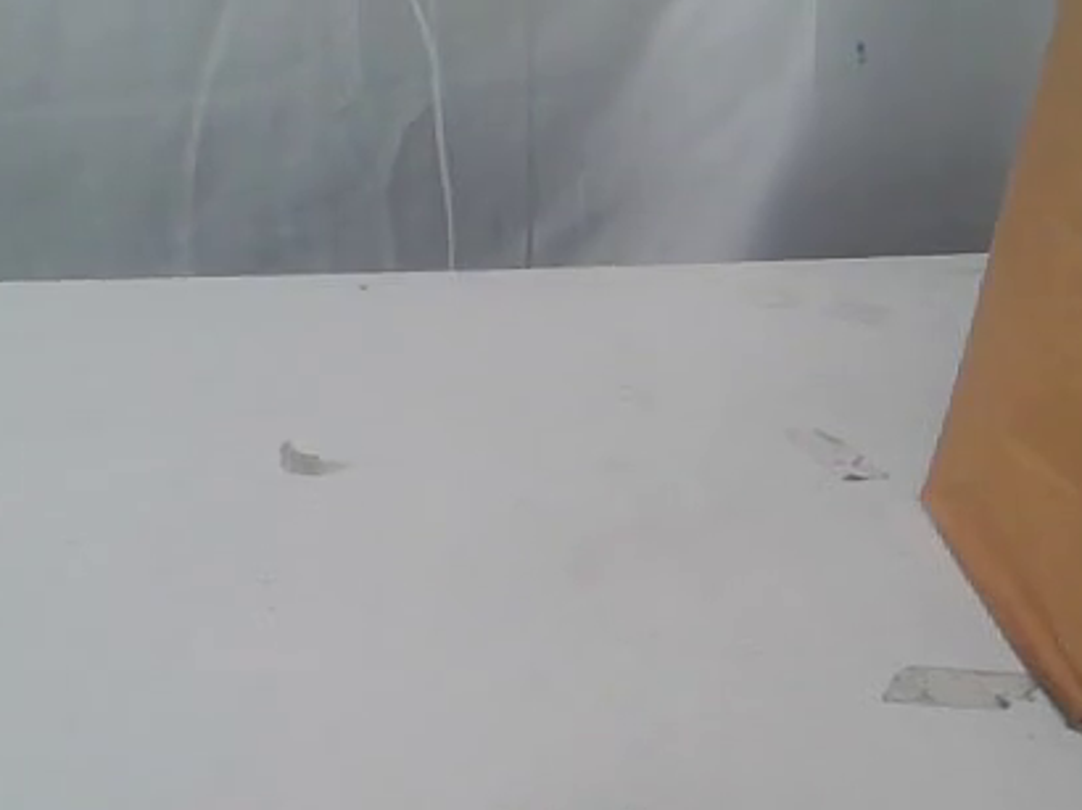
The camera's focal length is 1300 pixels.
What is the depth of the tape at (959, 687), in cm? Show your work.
True span ~ 4.9 cm
Edge pixels: (891, 686), (1041, 691)
Span in pixels = sqrt((1041 - 891)**2 + (691 - 686)**2) = 150 px
Distance = focal length * true span / span in pixels = 1300 * 4.9 / 150 = 42.5 cm
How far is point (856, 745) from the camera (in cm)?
39.7
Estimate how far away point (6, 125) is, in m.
0.687
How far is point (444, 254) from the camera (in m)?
0.778
